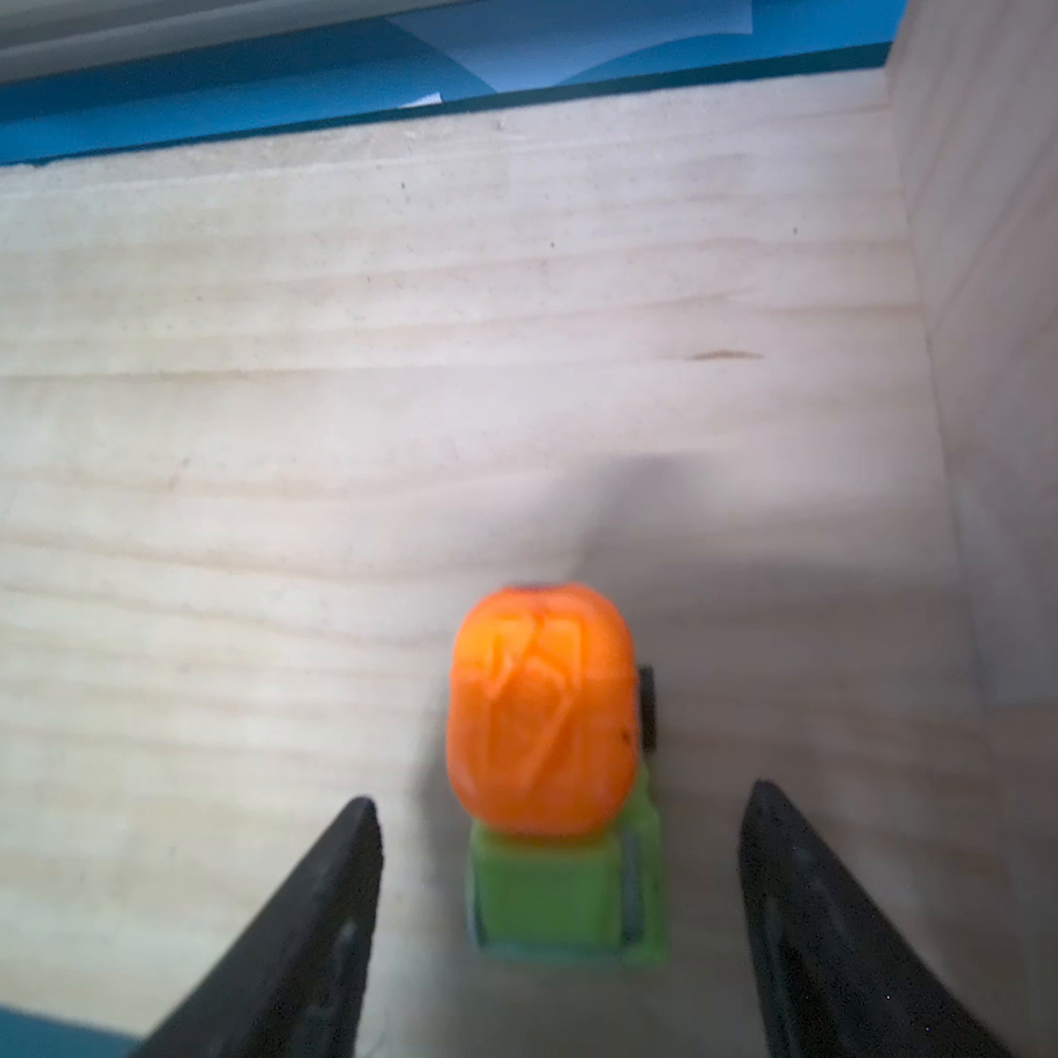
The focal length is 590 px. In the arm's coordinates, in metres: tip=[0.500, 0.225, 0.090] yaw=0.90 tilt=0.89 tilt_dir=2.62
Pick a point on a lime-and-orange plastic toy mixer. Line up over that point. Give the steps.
Lime-and-orange plastic toy mixer: at (554, 703)
Where the gripper would land: (543, 824)
Offset right in the image ≈ 0.006 m
Offset up in the image ≈ 0.015 m
Image right, in the arm's axes = (cos(yaw), sin(yaw)) = (cos(0.90), sin(0.90)) = (0.622, 0.783)
Image up, in the arm's axes = (-sin(yaw), cos(yaw)) = (-0.783, 0.622)
Move = offset right * image right + offset up * image up = 0.006 * (0.622, 0.783) + 0.015 * (-0.783, 0.622) = (-0.008, 0.014) m
New position = tip + move = (0.500, 0.225) + (-0.008, 0.014) = (0.492, 0.239) m
Length of the move = sqrt((-0.008)^2 + 0.014^2) = 0.016 m
Already lined up (within 0.02 m)? 0.016 < 0.02, so yes
